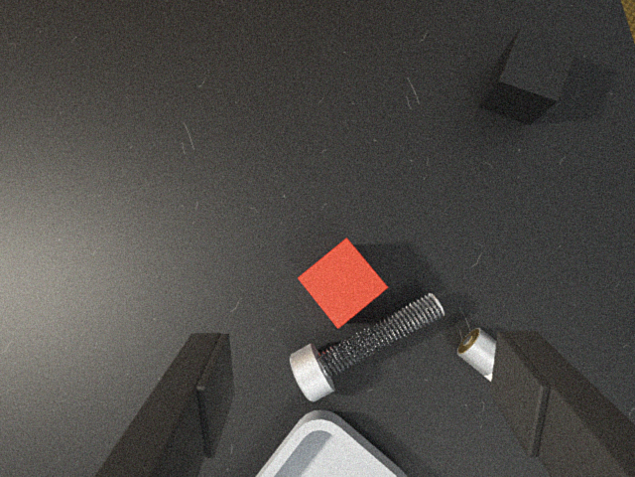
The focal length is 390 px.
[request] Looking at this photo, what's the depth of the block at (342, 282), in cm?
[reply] Approximately 27.7 cm
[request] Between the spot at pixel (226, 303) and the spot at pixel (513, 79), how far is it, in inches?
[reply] Approximately 11.0 in
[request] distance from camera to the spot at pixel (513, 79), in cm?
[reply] Approximately 29.0 cm
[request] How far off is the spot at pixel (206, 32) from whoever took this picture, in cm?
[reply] Approximately 35.8 cm
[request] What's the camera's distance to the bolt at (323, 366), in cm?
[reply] Approximately 28.8 cm
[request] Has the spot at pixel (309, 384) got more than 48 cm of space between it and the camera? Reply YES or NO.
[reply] NO
